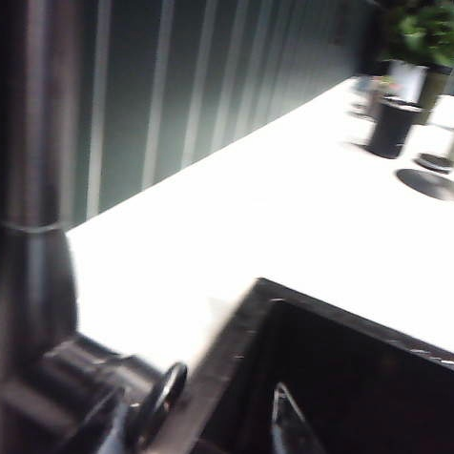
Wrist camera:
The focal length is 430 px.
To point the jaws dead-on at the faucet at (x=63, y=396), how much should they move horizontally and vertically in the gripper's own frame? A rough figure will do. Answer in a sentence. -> To center the faucet at (x=63, y=396) on the tool axis, the gripper moves 6 cm left and 5 cm down.
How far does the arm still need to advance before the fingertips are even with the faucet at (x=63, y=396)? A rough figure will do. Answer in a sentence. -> For the fingertips to be even with the faucet at (x=63, y=396), the arm must advance 5 cm.
